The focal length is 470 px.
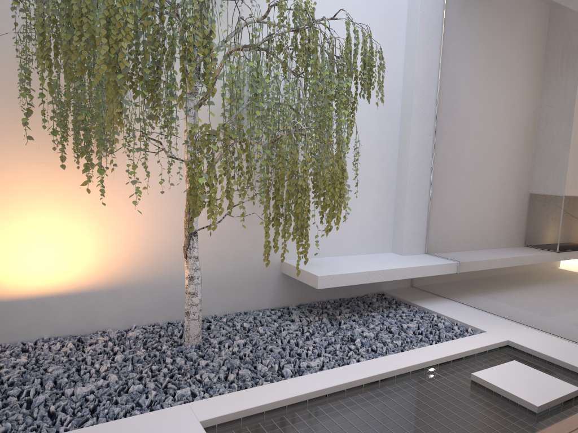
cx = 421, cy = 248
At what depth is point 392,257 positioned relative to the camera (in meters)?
4.56

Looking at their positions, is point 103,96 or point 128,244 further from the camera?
point 128,244

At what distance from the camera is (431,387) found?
2.79m

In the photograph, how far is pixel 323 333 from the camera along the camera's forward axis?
353 centimetres

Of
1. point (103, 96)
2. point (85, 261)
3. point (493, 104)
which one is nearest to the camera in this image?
point (103, 96)

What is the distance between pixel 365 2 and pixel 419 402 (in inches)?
136

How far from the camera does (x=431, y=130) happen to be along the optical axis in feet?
15.3

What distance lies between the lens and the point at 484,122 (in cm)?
417

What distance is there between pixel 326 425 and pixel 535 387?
1.21 m

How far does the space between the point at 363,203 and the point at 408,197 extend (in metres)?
0.44

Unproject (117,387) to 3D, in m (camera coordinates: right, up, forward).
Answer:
(-1.60, -0.74, 2.51)

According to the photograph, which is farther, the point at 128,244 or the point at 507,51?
the point at 507,51

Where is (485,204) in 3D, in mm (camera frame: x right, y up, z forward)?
(551, 386, 4196)

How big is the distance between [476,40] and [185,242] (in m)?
2.91

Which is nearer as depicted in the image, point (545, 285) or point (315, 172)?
point (315, 172)

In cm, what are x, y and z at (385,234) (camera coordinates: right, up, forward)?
(-37, 14, 475)

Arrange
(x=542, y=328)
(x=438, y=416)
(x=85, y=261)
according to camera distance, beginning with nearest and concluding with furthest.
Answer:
1. (x=438, y=416)
2. (x=85, y=261)
3. (x=542, y=328)

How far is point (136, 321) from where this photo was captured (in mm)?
3468

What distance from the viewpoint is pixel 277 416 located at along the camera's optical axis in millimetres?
2364

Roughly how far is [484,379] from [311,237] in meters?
2.17

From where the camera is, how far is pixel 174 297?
3.60 m

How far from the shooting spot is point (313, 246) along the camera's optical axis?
4268mm

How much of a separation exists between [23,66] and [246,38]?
1551mm
